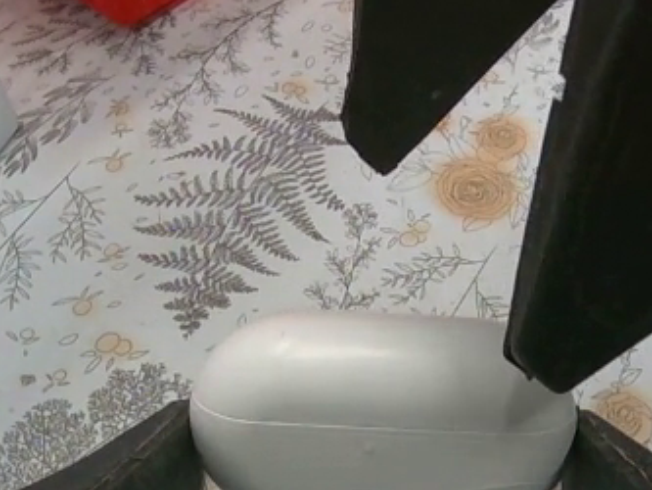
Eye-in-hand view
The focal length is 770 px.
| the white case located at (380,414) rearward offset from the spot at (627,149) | 4 centimeters. |
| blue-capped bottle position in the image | No blue-capped bottle in view. |
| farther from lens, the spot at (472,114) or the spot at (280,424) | The spot at (472,114). |
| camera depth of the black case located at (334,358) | Not in this picture. |
